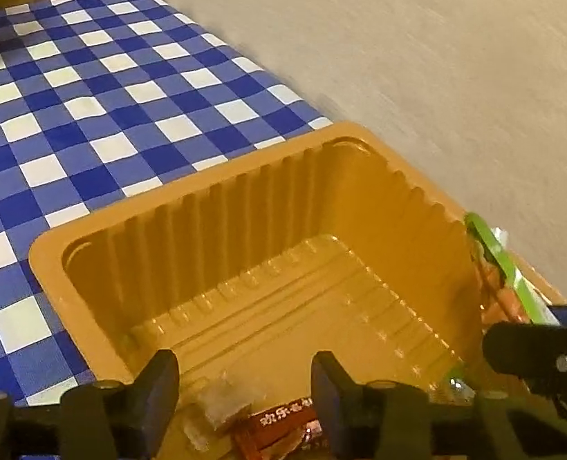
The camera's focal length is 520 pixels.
The z-distance from the camera to the spot at pixel 272,441 is 219 millimetres.
Between the spot at pixel 261,228 and the spot at pixel 446,94, the one that lies farther from the camera is the spot at pixel 446,94.
Relative to the camera, the spot at pixel 131,265 sits at a depth of 236 millimetres.
The camera sees the spot at pixel 424,447 at a depth of 75 millimetres.
